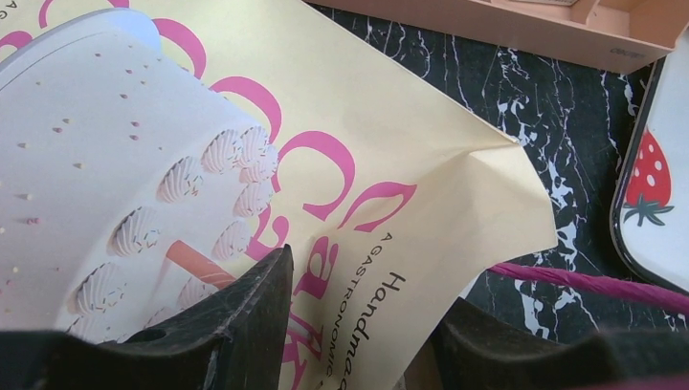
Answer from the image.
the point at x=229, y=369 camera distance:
0.076 m
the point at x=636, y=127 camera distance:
0.341 m
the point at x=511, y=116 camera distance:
0.331 m
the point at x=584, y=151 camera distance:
0.340 m
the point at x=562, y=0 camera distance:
0.318 m
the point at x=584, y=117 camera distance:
0.346 m
